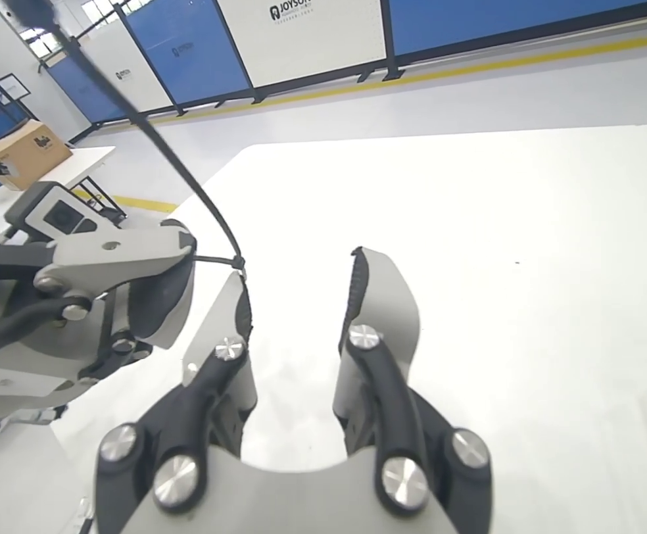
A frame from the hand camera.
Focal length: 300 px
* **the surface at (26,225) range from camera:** 17.5 cm
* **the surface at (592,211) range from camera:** 28.0 cm
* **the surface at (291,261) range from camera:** 37.0 cm
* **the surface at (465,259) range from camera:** 29.3 cm
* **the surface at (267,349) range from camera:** 29.9 cm
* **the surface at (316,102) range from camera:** 240.0 cm
